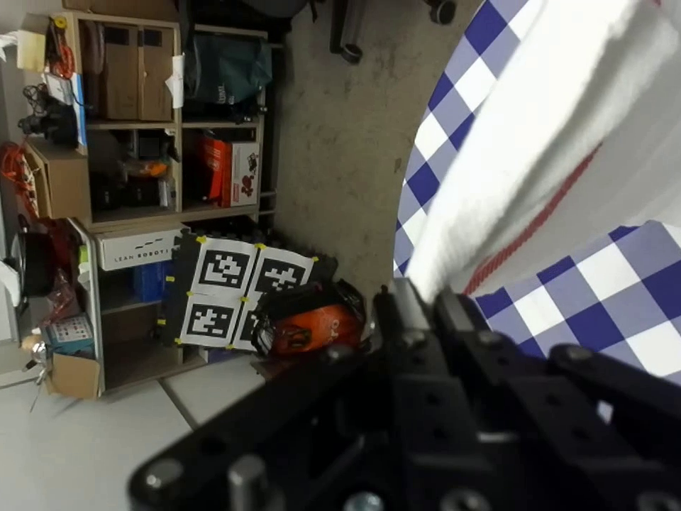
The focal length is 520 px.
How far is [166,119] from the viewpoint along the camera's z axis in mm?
1946

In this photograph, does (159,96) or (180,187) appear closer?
(159,96)

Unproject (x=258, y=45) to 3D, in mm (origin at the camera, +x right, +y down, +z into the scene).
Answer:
(-321, -819, 2021)

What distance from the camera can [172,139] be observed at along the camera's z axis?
2.009 metres

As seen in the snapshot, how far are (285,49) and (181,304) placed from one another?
45.06 inches

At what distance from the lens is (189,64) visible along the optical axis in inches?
73.77

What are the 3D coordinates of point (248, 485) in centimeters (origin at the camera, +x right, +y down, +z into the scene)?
(-1.5, 3.7, 8.3)

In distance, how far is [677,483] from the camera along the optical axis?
0.078m

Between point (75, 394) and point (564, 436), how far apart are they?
2.169 meters

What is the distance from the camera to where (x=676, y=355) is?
47.8 cm

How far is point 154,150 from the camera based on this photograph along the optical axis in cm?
204.2

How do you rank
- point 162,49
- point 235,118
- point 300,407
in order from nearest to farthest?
point 300,407
point 162,49
point 235,118

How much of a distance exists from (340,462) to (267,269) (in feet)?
6.670

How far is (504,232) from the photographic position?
150 mm

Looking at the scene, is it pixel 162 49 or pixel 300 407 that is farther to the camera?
pixel 162 49

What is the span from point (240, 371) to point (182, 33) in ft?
4.812

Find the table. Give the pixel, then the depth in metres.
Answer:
(670, 319), 0.478 metres

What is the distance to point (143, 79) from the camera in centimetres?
184.5
